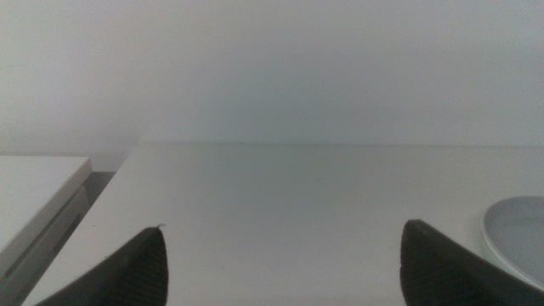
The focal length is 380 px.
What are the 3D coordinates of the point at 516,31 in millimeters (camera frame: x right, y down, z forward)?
(360, -186, 579)

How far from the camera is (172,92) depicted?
616mm

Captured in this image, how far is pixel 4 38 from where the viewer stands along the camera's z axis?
57.3 centimetres

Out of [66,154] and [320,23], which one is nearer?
[320,23]

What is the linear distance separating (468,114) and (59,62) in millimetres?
656

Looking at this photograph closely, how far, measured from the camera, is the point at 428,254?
0.326ft

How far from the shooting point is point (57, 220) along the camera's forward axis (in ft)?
1.620

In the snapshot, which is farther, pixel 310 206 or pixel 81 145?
pixel 81 145

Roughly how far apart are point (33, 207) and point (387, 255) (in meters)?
0.411

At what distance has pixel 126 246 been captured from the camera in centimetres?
10.1

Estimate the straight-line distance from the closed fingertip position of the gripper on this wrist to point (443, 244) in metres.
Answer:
0.044

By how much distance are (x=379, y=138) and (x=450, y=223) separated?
0.763 feet

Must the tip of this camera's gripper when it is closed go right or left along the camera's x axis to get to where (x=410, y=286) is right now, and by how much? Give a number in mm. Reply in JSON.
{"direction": "right", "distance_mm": 35}

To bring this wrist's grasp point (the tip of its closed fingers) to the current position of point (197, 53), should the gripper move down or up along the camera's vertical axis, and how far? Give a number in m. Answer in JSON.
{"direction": "up", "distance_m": 0.183}

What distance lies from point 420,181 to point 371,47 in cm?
21.5

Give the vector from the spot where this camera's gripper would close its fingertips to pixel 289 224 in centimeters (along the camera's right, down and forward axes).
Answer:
(1.2, 5.3, 32.7)

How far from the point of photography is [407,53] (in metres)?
0.593

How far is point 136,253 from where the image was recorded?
0.097 metres

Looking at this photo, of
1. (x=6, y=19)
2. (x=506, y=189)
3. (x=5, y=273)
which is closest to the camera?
(x=5, y=273)

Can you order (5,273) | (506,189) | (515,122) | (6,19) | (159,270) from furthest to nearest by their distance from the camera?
1. (515,122)
2. (6,19)
3. (506,189)
4. (5,273)
5. (159,270)

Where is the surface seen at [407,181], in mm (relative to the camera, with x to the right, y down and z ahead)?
(187, 38, 548)

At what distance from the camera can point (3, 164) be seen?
0.565m

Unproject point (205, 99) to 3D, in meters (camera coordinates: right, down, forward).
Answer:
(-0.115, -0.089, 0.621)

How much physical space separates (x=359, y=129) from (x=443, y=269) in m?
0.570

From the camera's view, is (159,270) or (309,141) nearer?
(159,270)

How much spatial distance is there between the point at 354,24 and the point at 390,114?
160 mm

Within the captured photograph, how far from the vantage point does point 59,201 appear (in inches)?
19.60
